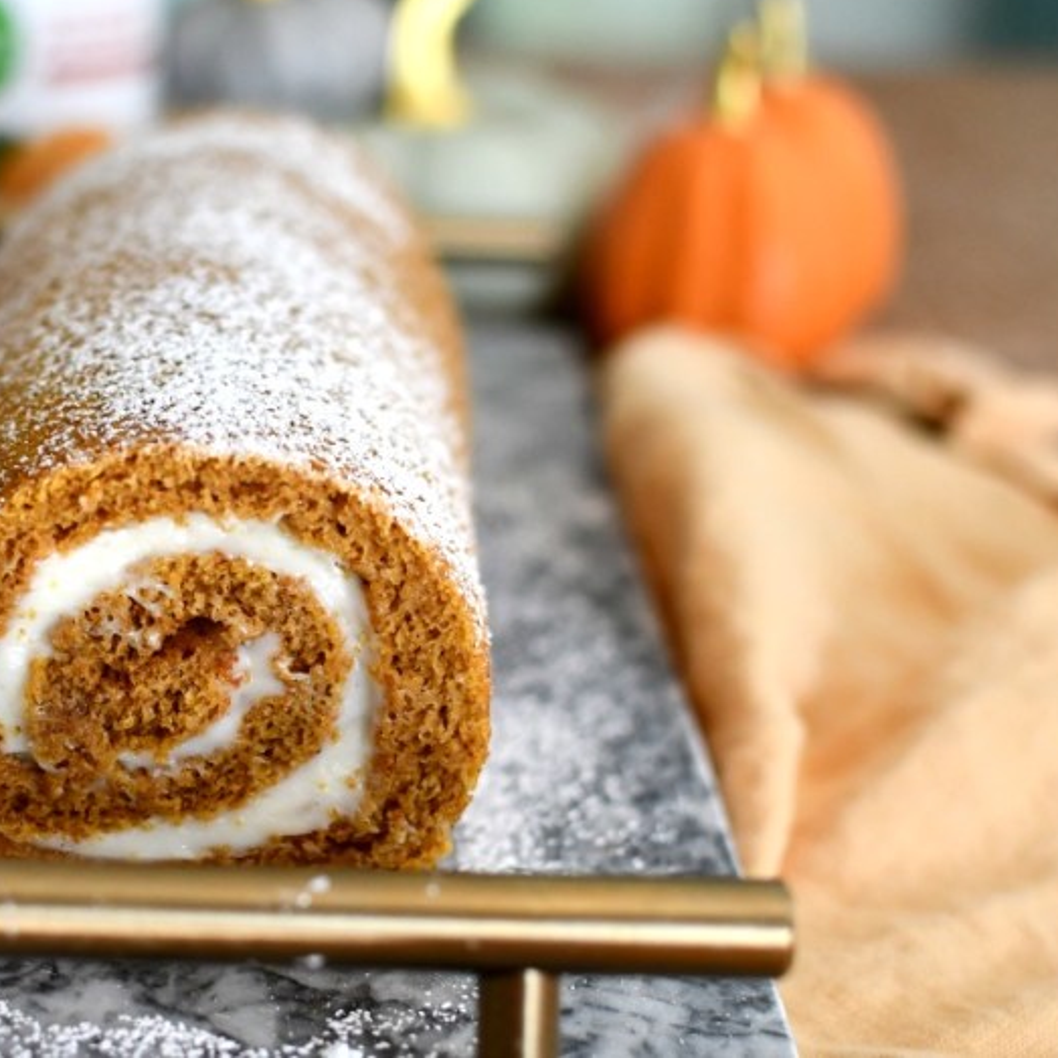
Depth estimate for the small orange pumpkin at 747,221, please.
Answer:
0.788 metres
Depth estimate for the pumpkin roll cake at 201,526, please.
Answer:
0.504 metres
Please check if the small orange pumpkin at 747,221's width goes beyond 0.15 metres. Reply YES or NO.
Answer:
NO
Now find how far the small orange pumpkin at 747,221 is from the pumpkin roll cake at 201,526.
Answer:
0.322 metres
